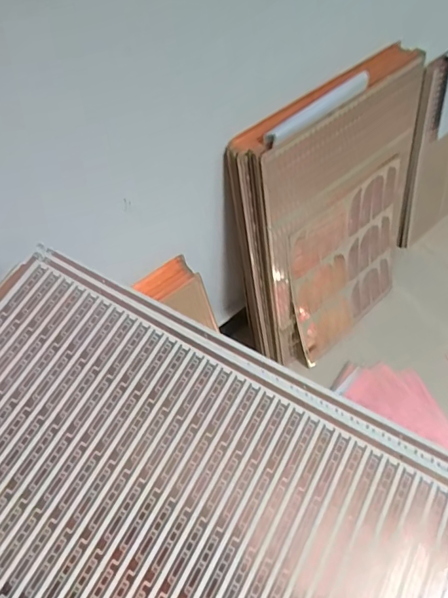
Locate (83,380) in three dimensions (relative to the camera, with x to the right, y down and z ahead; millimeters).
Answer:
(-106, 61, 356)

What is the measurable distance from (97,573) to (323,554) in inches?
5.83

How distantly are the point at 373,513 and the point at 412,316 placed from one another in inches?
42.69

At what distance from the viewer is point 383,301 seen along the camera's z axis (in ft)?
4.23

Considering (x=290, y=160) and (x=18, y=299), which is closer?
(x=18, y=299)

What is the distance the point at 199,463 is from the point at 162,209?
497mm

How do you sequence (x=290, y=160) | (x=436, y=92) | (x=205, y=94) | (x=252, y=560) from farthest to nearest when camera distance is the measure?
(x=436, y=92) → (x=290, y=160) → (x=205, y=94) → (x=252, y=560)

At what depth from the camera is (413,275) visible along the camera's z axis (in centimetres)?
136.7

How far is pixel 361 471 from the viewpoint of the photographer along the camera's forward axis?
0.34 m

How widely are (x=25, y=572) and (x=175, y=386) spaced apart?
15.2cm

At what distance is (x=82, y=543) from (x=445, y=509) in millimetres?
246

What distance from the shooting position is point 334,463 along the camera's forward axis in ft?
1.11

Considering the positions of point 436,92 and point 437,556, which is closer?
point 437,556

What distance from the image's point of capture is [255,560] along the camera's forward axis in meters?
0.31

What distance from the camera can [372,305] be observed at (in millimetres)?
1257

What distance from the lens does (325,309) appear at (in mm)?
1128

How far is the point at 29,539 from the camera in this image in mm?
311

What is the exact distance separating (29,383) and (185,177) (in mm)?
457

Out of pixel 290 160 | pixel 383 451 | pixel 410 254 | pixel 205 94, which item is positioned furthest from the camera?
pixel 410 254

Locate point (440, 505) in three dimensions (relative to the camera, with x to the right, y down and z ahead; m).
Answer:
(0.149, 0.143, 0.326)

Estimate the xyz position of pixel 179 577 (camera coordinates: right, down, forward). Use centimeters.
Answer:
(-2.8, 17.9, 30.4)

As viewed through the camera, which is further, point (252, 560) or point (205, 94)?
point (205, 94)

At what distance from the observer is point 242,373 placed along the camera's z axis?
14.40 inches
